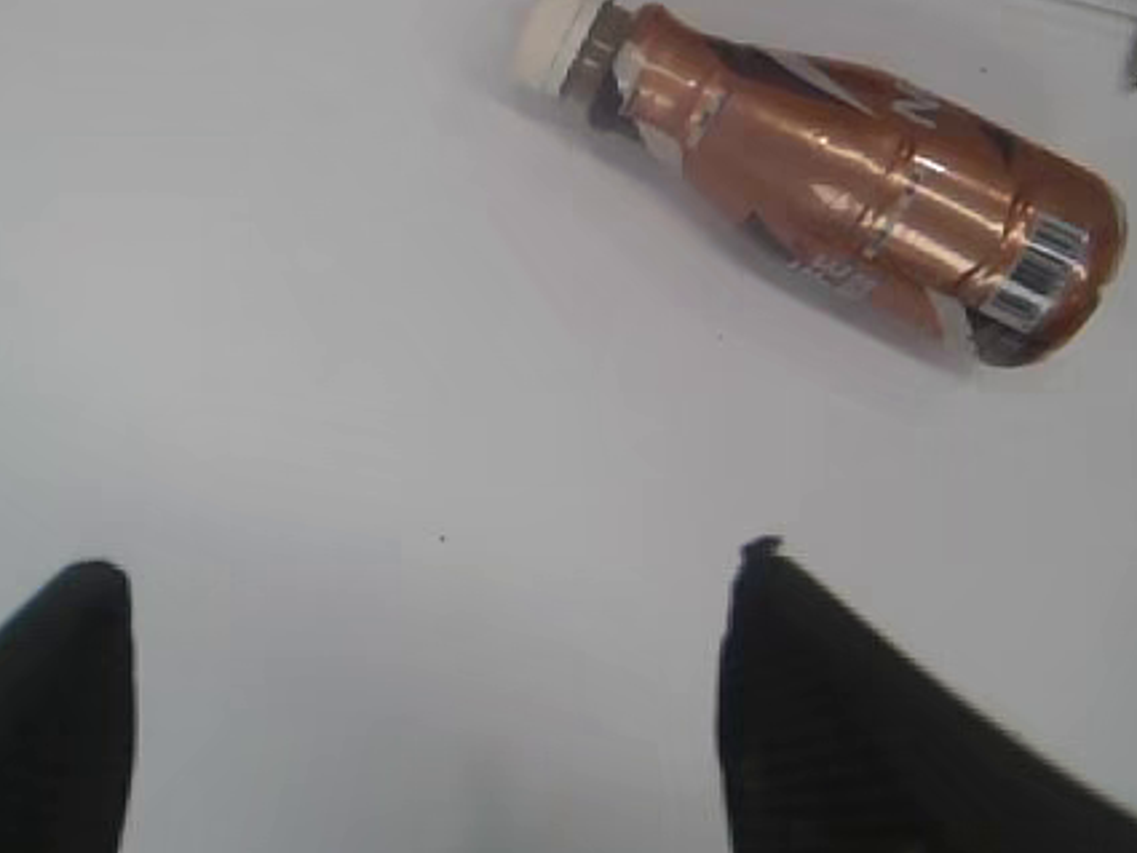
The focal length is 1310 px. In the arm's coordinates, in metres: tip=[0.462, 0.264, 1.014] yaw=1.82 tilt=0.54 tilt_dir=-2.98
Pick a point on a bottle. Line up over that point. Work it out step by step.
Bottle: pixel (886, 191)
Spot straight below the gripper: (365, 568)
Error right in the image ≈ 0.130 m
Error up in the image ≈ 0.099 m
Image right, in the arm's axes = (cos(yaw), sin(yaw)) = (cos(1.82), sin(1.82)) = (-0.247, 0.969)
Image up, in the arm's axes = (-sin(yaw), cos(yaw)) = (-0.969, -0.247)
Move = error right × image right + error up × image up = 0.130 × (-0.247, 0.969) + 0.099 × (-0.969, -0.247) = (-0.128, 0.102) m
New position = tip + move = (0.462, 0.264) + (-0.128, 0.102) = (0.334, 0.366) m
Length of the move = √((-0.128)² + 0.102²) = 0.164 m
Lined up before the move (within 0.02 m)? 0.164 ≥ 0.02, so no
